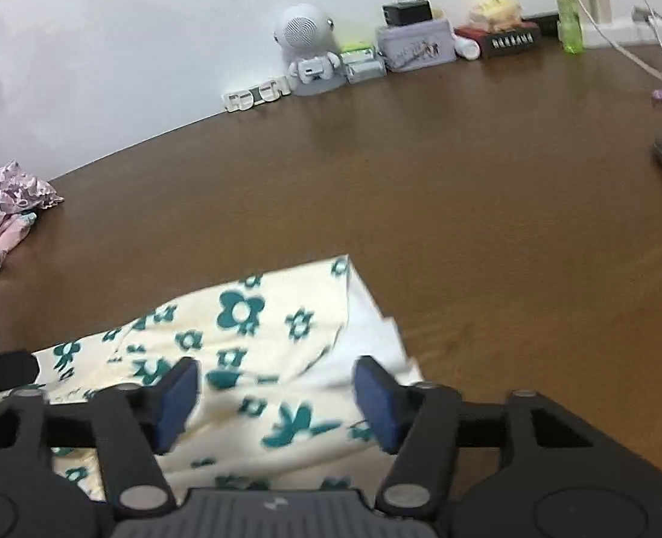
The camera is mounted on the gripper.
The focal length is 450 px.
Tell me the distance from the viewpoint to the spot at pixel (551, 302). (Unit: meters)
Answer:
0.205 m
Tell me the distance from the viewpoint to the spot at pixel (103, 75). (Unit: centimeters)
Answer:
62.7 cm
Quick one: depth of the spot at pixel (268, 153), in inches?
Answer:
18.3 in
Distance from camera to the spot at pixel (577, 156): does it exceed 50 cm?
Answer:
No
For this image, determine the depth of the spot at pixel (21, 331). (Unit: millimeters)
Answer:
305 mm
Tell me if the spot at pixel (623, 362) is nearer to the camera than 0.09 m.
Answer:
No
